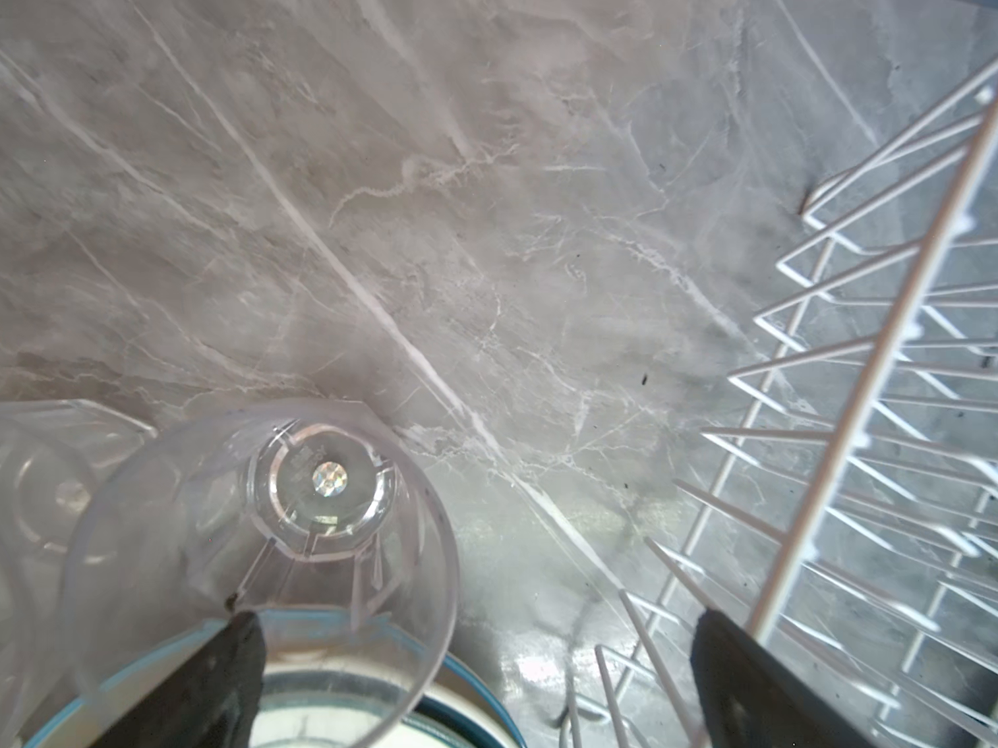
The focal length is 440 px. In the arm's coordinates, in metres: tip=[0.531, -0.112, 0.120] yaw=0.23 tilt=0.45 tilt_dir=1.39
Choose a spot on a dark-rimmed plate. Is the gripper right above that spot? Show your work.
Dark-rimmed plate: pixel (482, 704)
Spot straight below the gripper: (432, 496)
Offset right in the image ≈ 0.015 m
Offset up in the image ≈ -0.063 m
Image right, in the arm's axes = (cos(yaw), sin(yaw)) = (cos(0.23), sin(0.23)) = (0.974, 0.228)
Image up, in the arm's axes = (-sin(yaw), cos(yaw)) = (-0.228, 0.974)
Move = offset right × image right + offset up × image up = 0.015 × (0.974, 0.228) + (-0.063) × (-0.228, 0.974) = (0.029, -0.058) m
Target = tip + move = (0.531, -0.112) + (0.029, -0.058) = (0.560, -0.170) m
Distance to move = √(0.029² + (-0.058)²) = 0.065 m
Lined up (within 0.02 m)? 0.065 ≥ 0.02, so no
